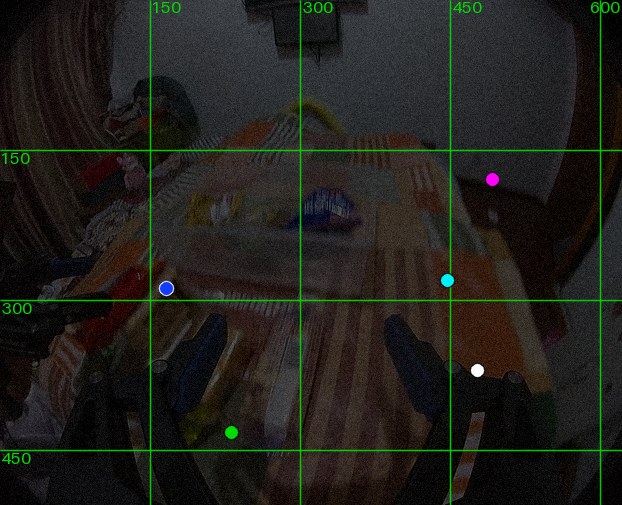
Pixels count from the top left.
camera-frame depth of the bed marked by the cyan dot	23 cm.
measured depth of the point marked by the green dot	14 cm.
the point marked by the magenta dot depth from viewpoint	140 cm.
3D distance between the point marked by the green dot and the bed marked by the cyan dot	25 cm.
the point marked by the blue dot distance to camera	18 cm.
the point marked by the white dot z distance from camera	15 cm.
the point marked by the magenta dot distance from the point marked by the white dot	198 cm.
